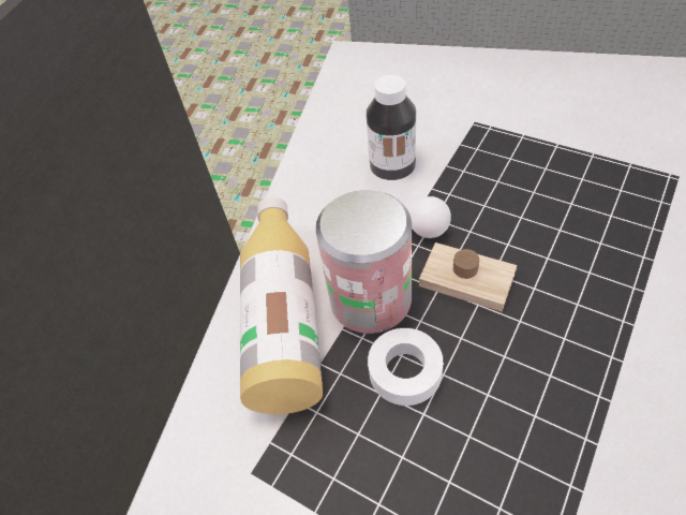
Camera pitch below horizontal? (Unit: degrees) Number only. 52
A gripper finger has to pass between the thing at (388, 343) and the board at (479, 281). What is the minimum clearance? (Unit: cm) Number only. 6
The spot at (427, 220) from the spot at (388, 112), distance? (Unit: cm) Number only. 11
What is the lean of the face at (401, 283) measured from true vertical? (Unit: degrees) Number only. 0
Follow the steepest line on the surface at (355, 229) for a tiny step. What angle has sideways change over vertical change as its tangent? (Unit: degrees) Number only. 90
